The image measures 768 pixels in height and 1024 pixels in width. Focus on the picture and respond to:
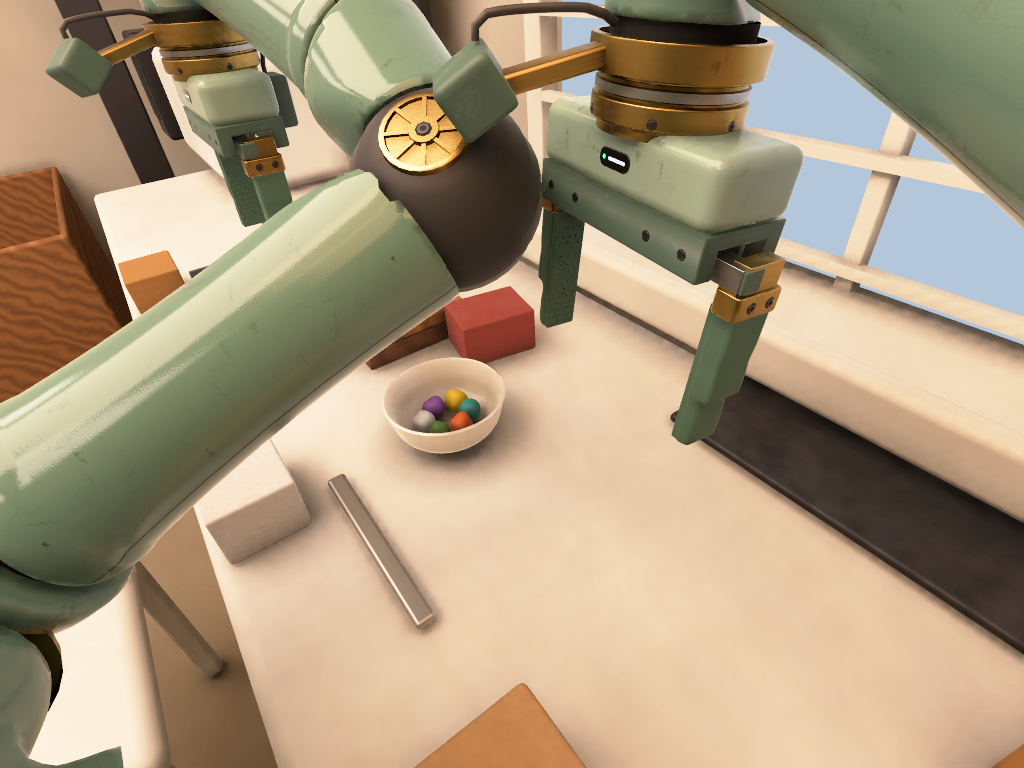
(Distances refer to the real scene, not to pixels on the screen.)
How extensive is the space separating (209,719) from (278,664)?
0.91 m

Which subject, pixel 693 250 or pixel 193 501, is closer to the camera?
pixel 693 250

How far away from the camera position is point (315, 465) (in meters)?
0.53

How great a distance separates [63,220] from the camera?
156.9cm

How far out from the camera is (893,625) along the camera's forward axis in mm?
377

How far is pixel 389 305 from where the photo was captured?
235mm

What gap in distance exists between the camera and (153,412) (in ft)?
0.70

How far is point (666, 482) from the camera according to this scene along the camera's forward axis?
0.49 m

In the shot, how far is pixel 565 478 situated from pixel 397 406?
7.20 inches

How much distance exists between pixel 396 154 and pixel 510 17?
3.934ft

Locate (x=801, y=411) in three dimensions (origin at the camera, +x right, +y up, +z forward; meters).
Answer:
(0.286, -0.027, 0.537)

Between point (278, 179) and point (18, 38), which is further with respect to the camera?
point (18, 38)

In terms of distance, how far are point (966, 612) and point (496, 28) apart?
4.404ft

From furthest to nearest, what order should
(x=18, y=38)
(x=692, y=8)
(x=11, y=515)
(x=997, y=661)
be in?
(x=18, y=38) → (x=997, y=661) → (x=11, y=515) → (x=692, y=8)

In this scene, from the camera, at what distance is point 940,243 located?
641 millimetres

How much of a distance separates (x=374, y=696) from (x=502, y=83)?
367mm

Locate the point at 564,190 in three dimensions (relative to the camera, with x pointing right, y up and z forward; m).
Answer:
(0.026, 0.095, 0.266)

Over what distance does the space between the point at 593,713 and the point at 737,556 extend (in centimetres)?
16.7

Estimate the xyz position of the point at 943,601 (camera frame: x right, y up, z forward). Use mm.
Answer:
(308, -155, 388)

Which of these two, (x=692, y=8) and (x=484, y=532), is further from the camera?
(x=484, y=532)

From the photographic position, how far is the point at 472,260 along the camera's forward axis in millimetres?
241

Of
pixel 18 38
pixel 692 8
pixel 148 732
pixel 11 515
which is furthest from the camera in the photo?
pixel 18 38

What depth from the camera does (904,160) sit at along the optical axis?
608 millimetres
